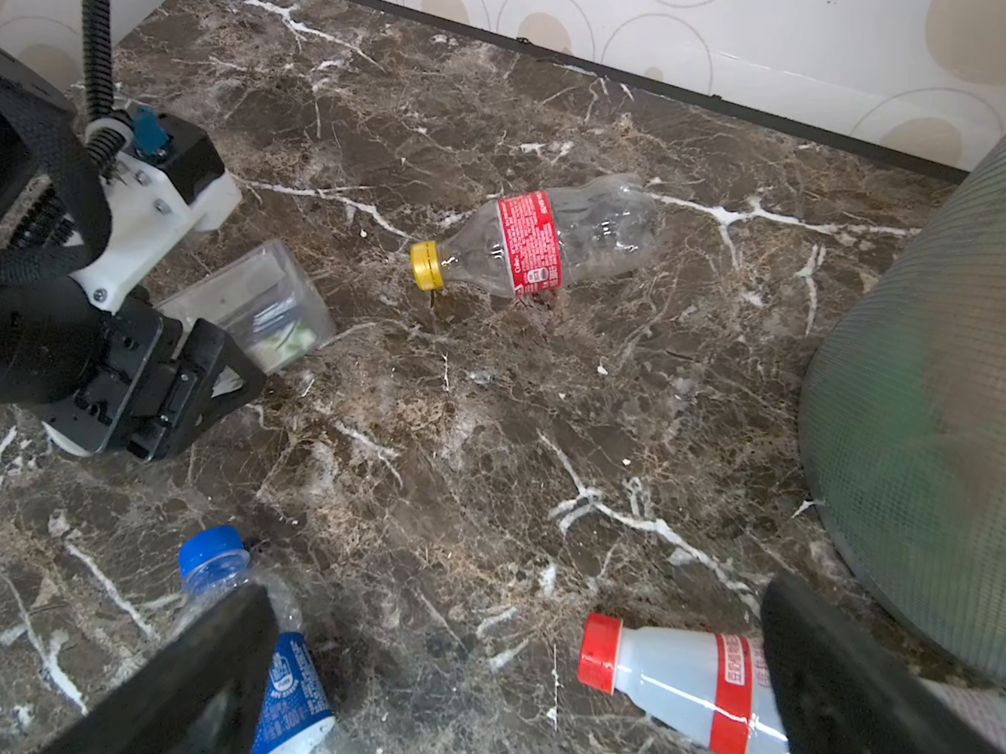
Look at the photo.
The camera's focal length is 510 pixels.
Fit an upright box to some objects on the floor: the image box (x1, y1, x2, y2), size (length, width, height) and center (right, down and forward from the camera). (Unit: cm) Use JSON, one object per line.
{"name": "clear bottle with yellow cap", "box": [411, 175, 658, 296], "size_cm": [15.8, 5.2, 6.1], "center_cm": [2.3, -7.6, 32.9]}

